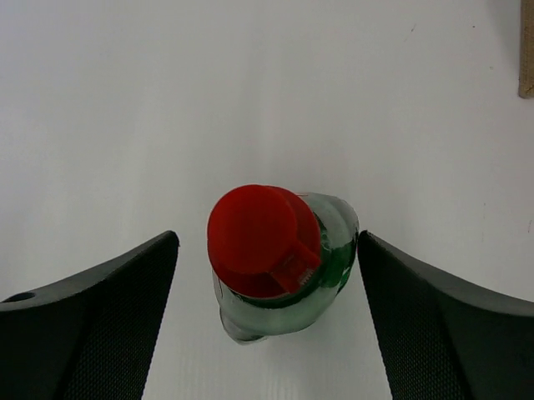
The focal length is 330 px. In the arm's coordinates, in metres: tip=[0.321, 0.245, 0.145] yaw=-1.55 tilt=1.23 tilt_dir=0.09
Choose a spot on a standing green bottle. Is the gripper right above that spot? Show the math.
Standing green bottle: at (279, 258)
Spot straight below the gripper: (268, 239)
Gap right in the image ≈ 0.017 m
Gap up in the image ≈ -0.020 m
Image right, in the arm's axes = (cos(yaw), sin(yaw)) = (cos(-1.55), sin(-1.55)) = (0.021, -1.000)
Image up, in the arm's axes = (-sin(yaw), cos(yaw)) = (1.000, 0.021)
Move = gap right · image right + gap up · image up = 0.017 · (0.021, -1.000) + (-0.020) · (1.000, 0.021) = (-0.020, -0.017) m
Goal = tip + move = (0.321, 0.245) + (-0.020, -0.017) = (0.301, 0.228) m
Length of the move = √((-0.020)² + (-0.017)²) = 0.026 m
Lined up (within 0.02 m)? 0.026 ≥ 0.02, so no
